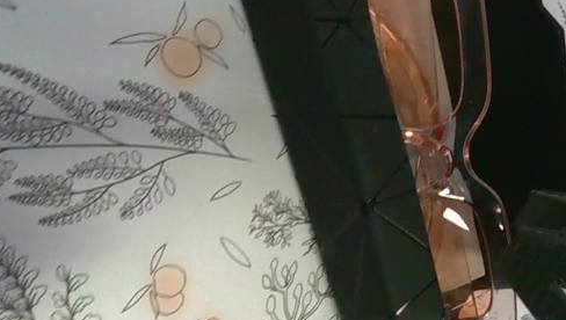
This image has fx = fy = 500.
the black case at 342,150 z-depth	14.5 centimetres
the spot at 167,150 z-depth	13.9 centimetres
the spot at 64,26 z-depth	12.4 centimetres
